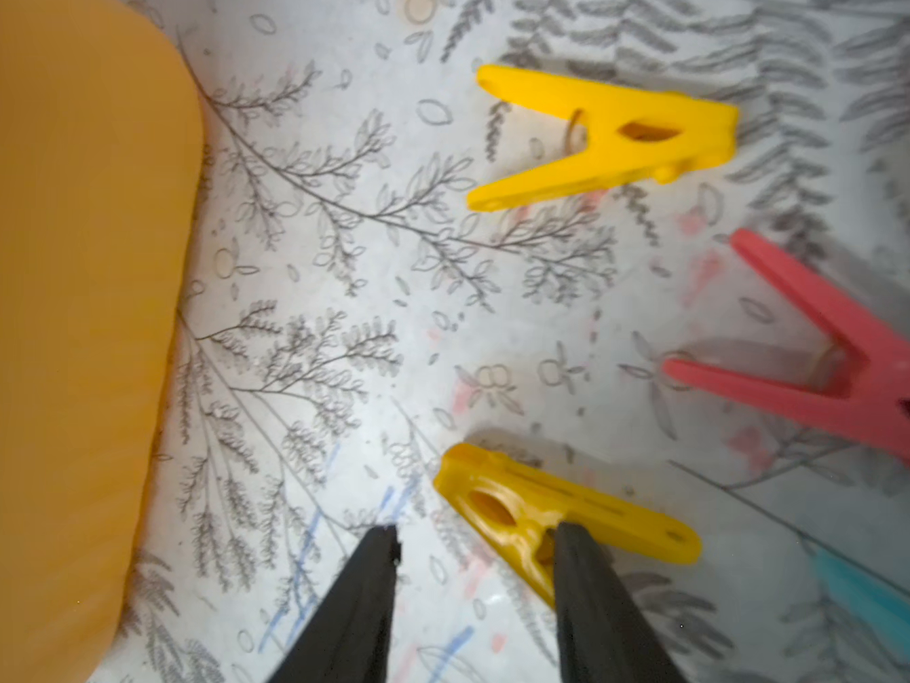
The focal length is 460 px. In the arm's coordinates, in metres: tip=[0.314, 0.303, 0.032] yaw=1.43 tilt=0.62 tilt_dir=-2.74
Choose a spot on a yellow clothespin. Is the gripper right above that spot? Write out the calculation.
Yellow clothespin: at (533, 510)
Spot straight below the gripper: (491, 530)
Gap right in the picture ~ 0.010 m
Gap up in the picture ~ 0.006 m
Picture right, in the arm's axes = (cos(yaw), sin(yaw)) = (cos(1.43), sin(1.43)) = (0.140, 0.990)
Picture up, in the arm's axes = (-sin(yaw), cos(yaw)) = (-0.990, 0.140)
Move = gap right * picture right + gap up * picture up = 0.010 * (0.140, 0.990) + 0.006 * (-0.990, 0.140) = (-0.005, 0.011) m
Target = tip + move = (0.314, 0.303) + (-0.005, 0.011) = (0.309, 0.314) m
Distance to move = sqrt((-0.005)**2 + 0.011**2) = 0.012 m
Lined up (within 0.02 m)? 0.012 < 0.02, so yes
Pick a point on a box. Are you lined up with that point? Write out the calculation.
Box: at (5, 307)
Spot straight below the gripper: (491, 530)
Gap right in the picture ~ -0.095 m
Gap up in the picture ~ 0.046 m
Picture right, in the arm's axes = (cos(yaw), sin(yaw)) = (cos(1.43), sin(1.43)) = (0.140, 0.990)
Picture up, in the arm's axes = (-sin(yaw), cos(yaw)) = (-0.990, 0.140)
Move = gap right * picture right + gap up * picture up = -0.095 * (0.140, 0.990) + 0.046 * (-0.990, 0.140) = (-0.059, -0.088) m
Target = tip + move = (0.314, 0.303) + (-0.059, -0.088) = (0.255, 0.215) m
Distance to move = sqrt((-0.059)**2 + (-0.088)**2) = 0.106 m
Lined up (within 0.02 m)? 0.106 >= 0.02, so no
